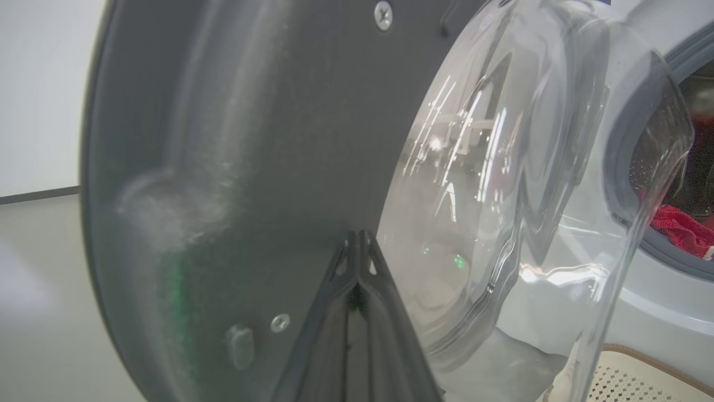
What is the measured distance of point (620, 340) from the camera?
1.394 feet

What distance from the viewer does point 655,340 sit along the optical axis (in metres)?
0.388
